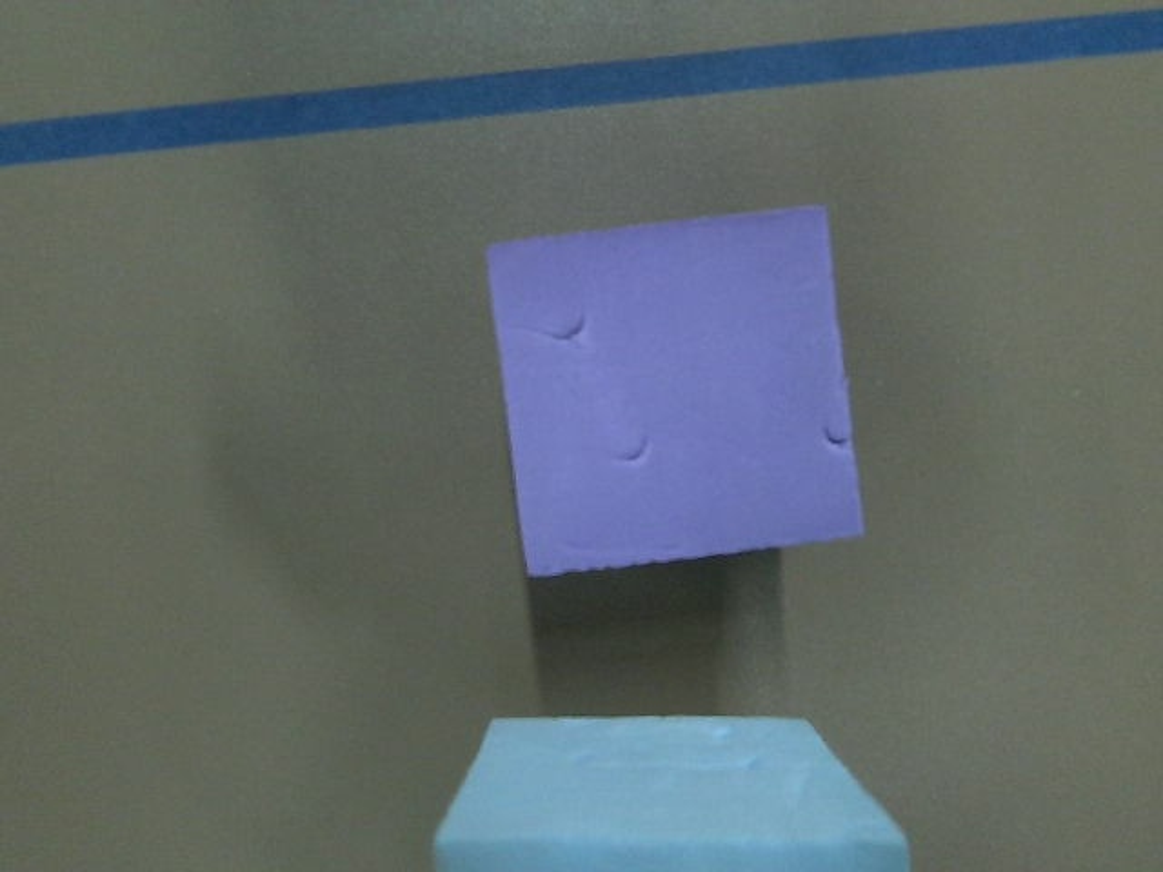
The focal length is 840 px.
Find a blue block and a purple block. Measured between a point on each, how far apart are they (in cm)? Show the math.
Blue block: pixel (571, 794), depth ≈ 11.8 cm
Purple block: pixel (676, 386), depth ≈ 14.9 cm
Difference across the image ≈ 6.2 cm
Depth difference = 14.9 - 11.8 = 3.1 cm
Distance = √(difference across the image² + depth difference²) = √(6.2² + 3.1²) = 6.9 cm
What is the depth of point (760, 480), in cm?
15.0
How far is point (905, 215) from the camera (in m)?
0.207
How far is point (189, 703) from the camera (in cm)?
21.2
